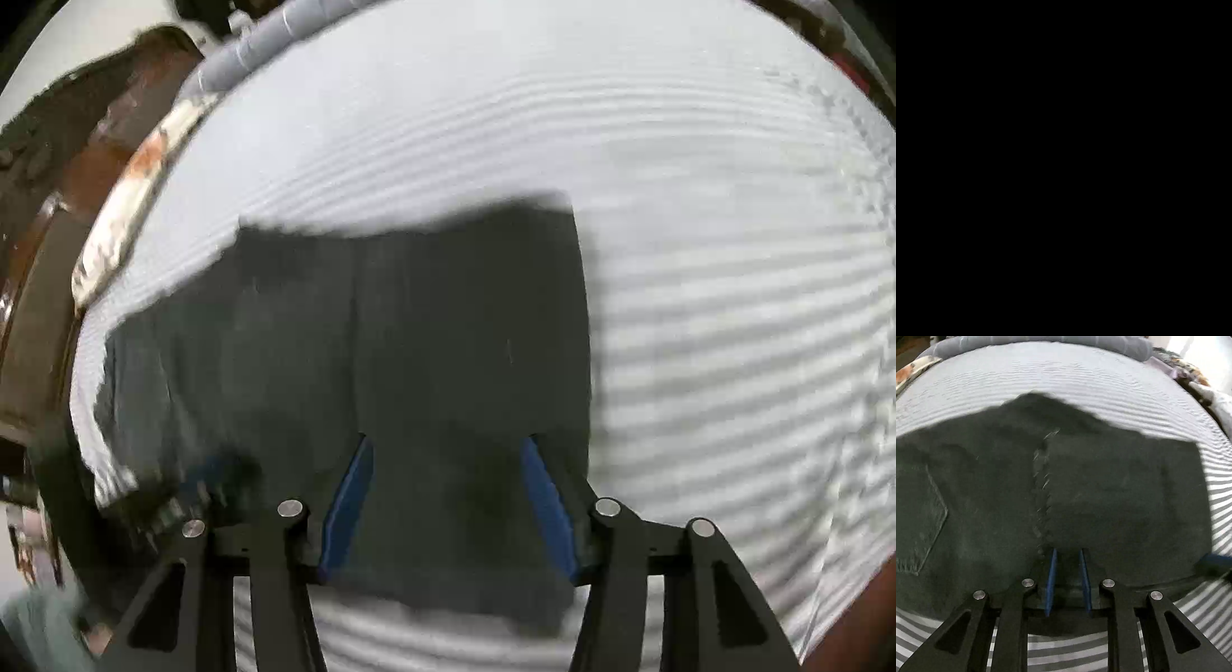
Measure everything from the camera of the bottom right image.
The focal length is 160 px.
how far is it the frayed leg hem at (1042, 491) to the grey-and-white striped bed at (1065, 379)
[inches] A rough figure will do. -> Looks like 10 inches.
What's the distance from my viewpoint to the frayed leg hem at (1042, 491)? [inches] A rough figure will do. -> 5 inches from the camera.
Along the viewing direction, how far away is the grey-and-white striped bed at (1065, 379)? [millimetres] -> Its depth is about 235 millimetres.
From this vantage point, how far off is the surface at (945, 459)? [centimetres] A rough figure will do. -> 13 centimetres, roughly.
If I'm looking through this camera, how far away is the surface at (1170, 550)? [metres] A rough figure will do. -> 0.13 metres or so.
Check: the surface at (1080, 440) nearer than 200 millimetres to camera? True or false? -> true
